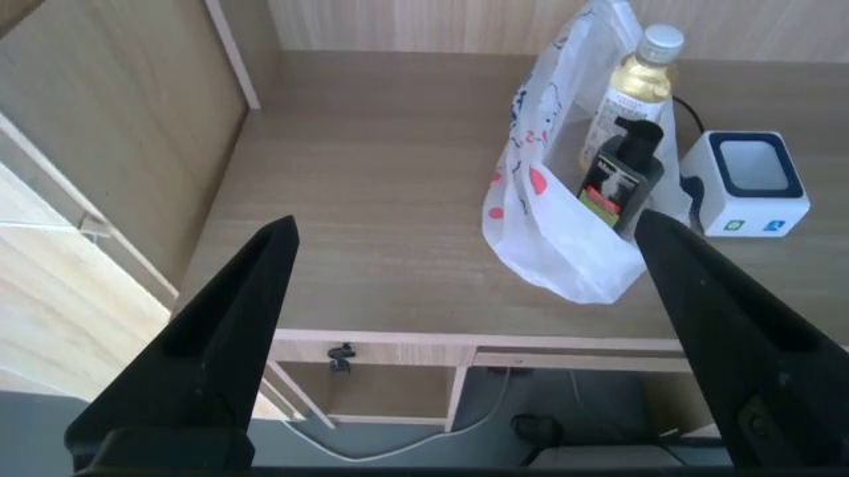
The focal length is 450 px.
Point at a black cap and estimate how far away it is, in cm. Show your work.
Location: (644, 133)
Edge pixels: (623, 161), (643, 119)
Size in the image = √((643 - 623)² + (161 - 119)²) = 47 px
True size ≈ 4.0 cm
Depth = focal length · true size / size in the image = 450 · 4.0 / 47 = 38.3 cm
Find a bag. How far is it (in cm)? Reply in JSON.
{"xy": [552, 240], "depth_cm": 41.7}
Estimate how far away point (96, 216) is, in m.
0.379
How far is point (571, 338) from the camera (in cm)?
42.6
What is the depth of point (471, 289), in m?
0.452
